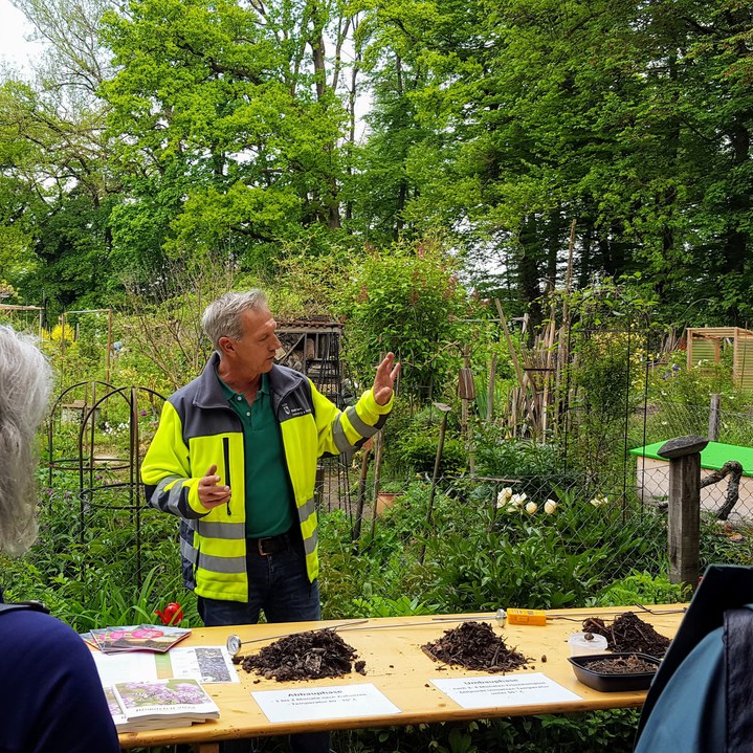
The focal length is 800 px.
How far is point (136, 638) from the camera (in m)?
2.721
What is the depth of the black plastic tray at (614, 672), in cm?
238.3
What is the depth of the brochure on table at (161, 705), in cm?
216.2
